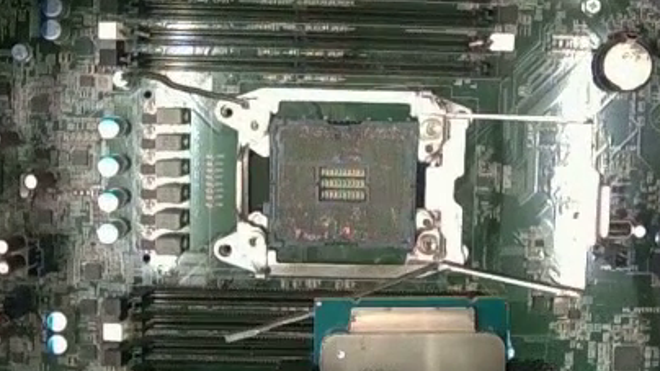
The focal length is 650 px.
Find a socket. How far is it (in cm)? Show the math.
Pixel: (342, 178)
Opposite edges: (338, 277), (342, 89)
Size in pixels = sqrt((342 - 338)^2 + (277 - 89)^2) = 188 px
Physical size: about 7.7 cm
Distance from the camera = focal length * physical size / size in pixels = 650 * 7.7 / 188 = 26.6 cm
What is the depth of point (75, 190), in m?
0.26
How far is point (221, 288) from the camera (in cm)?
26.5
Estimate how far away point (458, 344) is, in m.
0.14
